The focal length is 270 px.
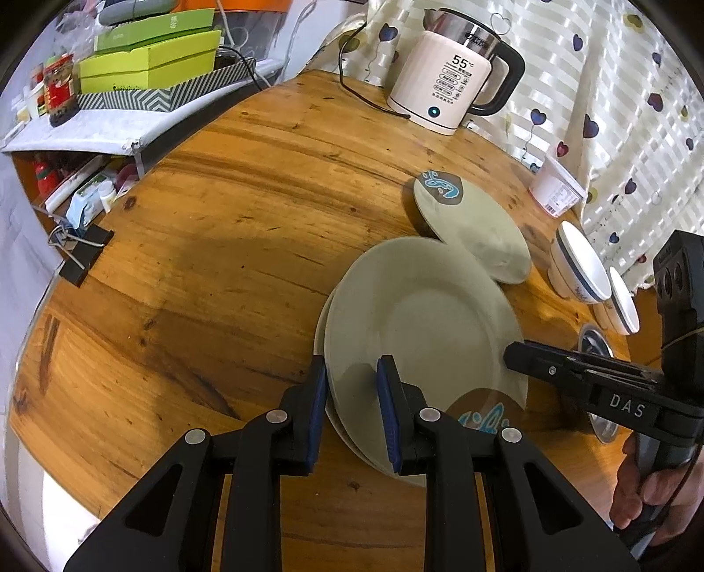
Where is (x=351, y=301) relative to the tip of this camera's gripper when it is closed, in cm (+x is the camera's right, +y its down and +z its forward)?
(0.1, -3.2, 0.5)

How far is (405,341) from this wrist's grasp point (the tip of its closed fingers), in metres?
0.040

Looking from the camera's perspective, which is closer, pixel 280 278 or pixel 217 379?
pixel 217 379

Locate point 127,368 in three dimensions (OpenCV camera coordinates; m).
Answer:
(-0.125, 0.042, 0.109)

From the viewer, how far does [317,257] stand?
18.4 cm

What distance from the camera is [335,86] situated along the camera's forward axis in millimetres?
401

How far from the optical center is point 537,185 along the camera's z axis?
40.0cm

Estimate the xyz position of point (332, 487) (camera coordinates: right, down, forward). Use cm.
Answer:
(-0.9, 10.0, 11.5)

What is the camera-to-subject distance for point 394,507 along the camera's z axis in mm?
116

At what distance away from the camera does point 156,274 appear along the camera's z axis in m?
0.141

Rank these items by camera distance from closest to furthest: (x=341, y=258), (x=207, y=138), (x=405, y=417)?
(x=405, y=417) < (x=341, y=258) < (x=207, y=138)

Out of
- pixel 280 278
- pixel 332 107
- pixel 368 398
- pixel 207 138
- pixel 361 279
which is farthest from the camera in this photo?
pixel 332 107

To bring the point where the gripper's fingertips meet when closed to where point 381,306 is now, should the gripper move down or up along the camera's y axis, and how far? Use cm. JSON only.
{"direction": "up", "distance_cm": 2.8}

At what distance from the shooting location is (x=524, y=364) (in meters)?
0.144

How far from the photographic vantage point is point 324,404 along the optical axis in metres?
0.096

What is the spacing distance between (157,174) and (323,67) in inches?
20.07

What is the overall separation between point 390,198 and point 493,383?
184 millimetres

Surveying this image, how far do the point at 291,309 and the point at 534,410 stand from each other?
21.2 centimetres

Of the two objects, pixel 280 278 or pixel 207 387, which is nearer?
pixel 207 387

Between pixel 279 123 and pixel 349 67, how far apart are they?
0.393 m

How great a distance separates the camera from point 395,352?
146 mm

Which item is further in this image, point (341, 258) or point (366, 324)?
point (341, 258)

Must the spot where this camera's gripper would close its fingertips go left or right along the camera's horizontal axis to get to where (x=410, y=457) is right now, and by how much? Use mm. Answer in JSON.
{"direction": "right", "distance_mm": 17}

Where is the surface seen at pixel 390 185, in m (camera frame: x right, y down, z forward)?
(0.041, -0.111, 0.257)

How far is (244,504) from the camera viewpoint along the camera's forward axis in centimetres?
4.4

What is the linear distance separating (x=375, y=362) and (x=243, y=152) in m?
0.227

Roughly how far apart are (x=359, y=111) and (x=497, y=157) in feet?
1.091
